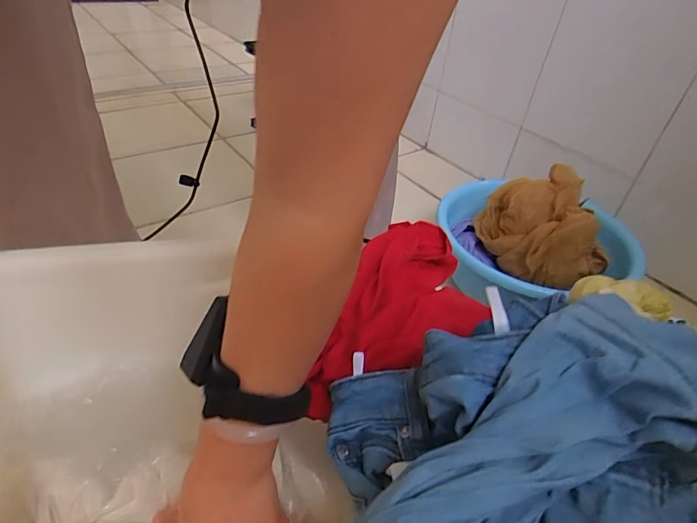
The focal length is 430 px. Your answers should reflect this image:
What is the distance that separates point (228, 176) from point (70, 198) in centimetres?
59.0

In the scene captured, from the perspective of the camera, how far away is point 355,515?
14.12 inches

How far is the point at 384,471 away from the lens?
0.272 m

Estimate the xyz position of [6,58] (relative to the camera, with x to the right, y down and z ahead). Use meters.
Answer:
(-0.312, -0.185, 0.388)

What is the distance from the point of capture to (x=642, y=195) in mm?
1031

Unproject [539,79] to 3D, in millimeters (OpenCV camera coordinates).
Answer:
(381, -363, 853)

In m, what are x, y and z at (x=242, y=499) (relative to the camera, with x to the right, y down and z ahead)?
(-0.079, 0.178, 0.318)

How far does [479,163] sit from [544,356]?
2.793 feet

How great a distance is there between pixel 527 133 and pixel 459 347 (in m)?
0.775

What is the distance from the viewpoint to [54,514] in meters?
0.359

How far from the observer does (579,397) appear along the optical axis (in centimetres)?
20.8

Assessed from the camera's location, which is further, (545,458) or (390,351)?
(390,351)

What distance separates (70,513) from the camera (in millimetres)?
363

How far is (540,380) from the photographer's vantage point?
212 mm

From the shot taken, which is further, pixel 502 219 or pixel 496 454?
pixel 502 219

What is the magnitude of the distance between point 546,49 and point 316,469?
852 millimetres

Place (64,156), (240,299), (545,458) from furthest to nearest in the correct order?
(64,156) > (240,299) > (545,458)

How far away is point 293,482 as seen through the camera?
1.213ft

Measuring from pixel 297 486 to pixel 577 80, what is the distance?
85.7 centimetres

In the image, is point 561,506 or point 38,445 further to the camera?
point 38,445

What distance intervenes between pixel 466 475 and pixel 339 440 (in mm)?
130

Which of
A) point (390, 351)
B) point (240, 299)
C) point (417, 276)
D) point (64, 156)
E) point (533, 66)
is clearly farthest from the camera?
point (533, 66)

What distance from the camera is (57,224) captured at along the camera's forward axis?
0.476 metres
